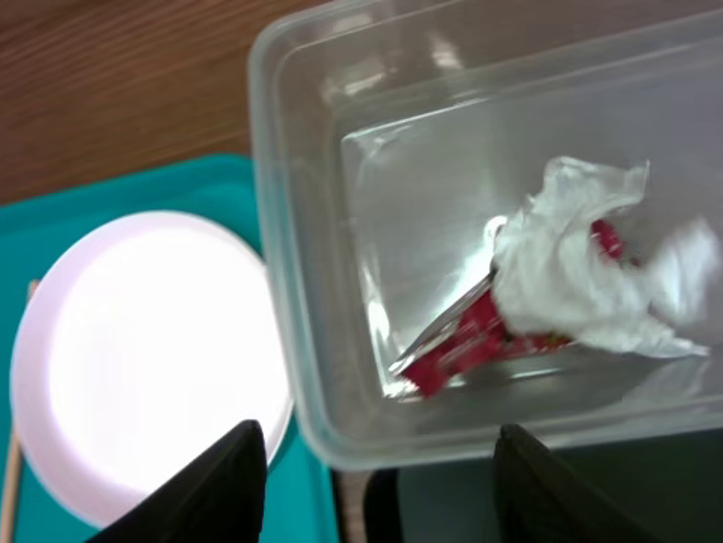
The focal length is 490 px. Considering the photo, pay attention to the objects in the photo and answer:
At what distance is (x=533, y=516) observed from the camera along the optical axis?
0.233 ft

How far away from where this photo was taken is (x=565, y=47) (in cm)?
26.2

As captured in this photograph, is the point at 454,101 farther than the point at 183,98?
No

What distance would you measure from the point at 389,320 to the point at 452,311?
3.8 cm

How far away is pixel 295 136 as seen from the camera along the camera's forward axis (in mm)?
223

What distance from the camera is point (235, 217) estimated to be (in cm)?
31.1

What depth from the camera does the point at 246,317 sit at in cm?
29.6

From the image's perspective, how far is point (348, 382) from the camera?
0.784 feet

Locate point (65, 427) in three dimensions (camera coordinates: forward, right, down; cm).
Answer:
(30.8, -18.4, 9.7)

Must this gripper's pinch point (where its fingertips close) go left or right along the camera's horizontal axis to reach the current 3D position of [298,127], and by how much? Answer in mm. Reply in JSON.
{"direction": "left", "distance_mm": 32}

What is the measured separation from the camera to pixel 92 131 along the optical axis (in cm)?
35.0

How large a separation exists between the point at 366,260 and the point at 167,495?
225mm

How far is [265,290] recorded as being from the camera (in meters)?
0.29

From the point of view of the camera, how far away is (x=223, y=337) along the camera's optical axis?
29.9 centimetres

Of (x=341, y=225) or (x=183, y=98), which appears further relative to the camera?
(x=183, y=98)

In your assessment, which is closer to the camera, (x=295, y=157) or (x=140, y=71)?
(x=295, y=157)

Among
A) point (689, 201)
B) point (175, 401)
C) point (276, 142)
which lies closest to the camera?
point (276, 142)

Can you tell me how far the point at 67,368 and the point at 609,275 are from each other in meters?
0.32

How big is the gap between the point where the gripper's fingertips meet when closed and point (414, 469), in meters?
0.19

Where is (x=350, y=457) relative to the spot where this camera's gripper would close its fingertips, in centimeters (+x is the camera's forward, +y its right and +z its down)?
(8.7, -0.7, 3.5)

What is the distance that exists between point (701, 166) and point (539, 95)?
0.09m

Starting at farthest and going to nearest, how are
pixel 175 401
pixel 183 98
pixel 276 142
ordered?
1. pixel 183 98
2. pixel 175 401
3. pixel 276 142

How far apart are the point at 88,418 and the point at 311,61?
0.25 meters

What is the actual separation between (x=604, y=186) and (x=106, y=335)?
301 millimetres

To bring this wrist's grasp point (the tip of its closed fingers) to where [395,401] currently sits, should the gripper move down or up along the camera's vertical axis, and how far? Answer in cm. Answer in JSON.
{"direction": "down", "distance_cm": 3.9}

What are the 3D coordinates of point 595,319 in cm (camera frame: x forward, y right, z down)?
(20.9, 10.2, 2.1)

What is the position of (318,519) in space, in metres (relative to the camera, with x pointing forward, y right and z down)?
(0.278, -0.024, 0.141)
